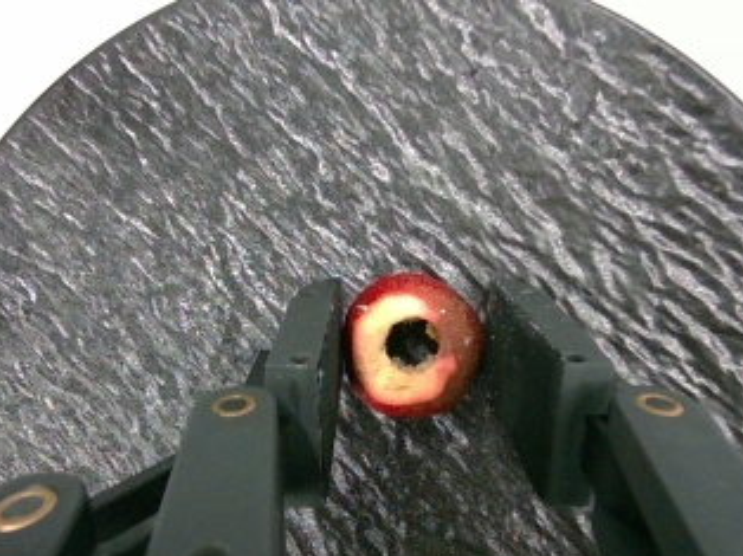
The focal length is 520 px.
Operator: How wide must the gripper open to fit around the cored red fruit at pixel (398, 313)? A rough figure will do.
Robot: About 2 centimeters
